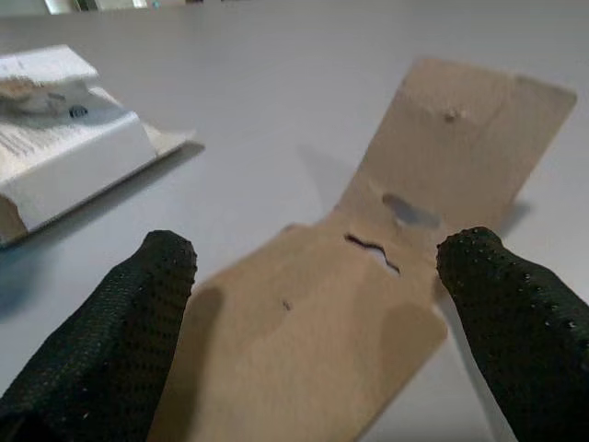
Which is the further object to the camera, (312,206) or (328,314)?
(312,206)

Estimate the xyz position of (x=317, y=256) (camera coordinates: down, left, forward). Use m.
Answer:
(0.014, -0.009, 0.137)

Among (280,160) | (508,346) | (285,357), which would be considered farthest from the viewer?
(280,160)

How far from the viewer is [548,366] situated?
0.06 meters

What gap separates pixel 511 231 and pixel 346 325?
3.06 inches

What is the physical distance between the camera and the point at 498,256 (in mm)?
81

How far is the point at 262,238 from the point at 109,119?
0.306 feet

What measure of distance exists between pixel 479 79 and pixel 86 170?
0.536ft

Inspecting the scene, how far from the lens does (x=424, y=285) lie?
0.407ft

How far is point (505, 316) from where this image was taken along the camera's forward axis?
0.07 metres

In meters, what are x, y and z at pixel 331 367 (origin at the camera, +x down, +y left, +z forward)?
(0.041, -0.011, 0.101)

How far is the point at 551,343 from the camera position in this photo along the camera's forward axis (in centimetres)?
6.2

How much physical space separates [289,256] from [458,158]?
0.07m

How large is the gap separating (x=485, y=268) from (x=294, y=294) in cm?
6.0

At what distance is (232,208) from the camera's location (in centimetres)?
17.0

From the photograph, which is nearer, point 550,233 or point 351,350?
point 351,350

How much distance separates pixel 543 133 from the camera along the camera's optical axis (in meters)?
0.12

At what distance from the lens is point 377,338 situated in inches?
4.27

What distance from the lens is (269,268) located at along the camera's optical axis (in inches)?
5.29

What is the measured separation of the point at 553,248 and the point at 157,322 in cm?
13.3

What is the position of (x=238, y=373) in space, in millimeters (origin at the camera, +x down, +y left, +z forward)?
(42, 14, 100)

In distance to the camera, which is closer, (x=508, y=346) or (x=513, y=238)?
(x=508, y=346)

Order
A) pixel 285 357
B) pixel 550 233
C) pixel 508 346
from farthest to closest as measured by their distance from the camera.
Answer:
pixel 550 233 > pixel 285 357 > pixel 508 346
